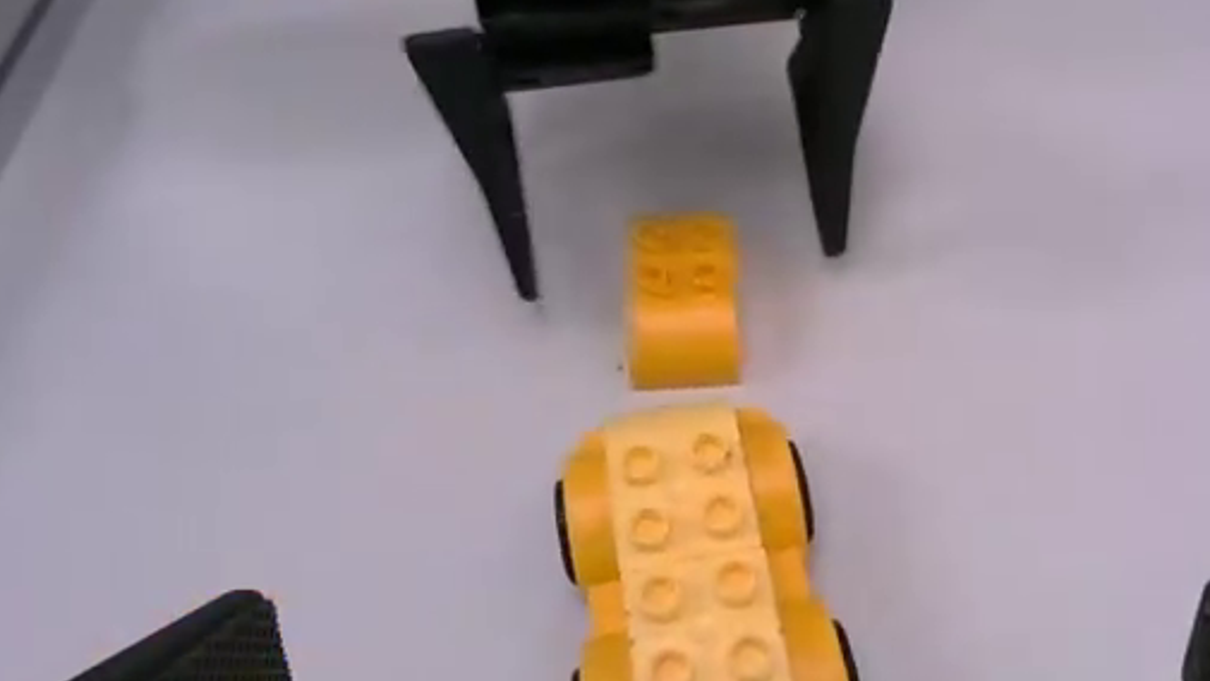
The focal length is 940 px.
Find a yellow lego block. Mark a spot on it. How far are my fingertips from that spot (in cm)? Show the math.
Where the fingertips would meet: at (733, 638), depth ≈ 9.5 cm
Yellow lego block: at (684, 257), depth ≈ 27.9 cm
Forward = object depth - fingertip depth = 27.9 - 9.5 = 18.4 cm
Right of the fingertips ≈ -1.3 cm
Down from the fingertips ≈ -4.6 cm
Straight-line distance = √(forward² + right² + down²) = √(18.4² + (-1.3)² + (-4.6)²) = 19.0 cm
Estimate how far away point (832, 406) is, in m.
0.269
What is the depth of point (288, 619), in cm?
23.6
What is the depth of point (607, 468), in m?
0.215
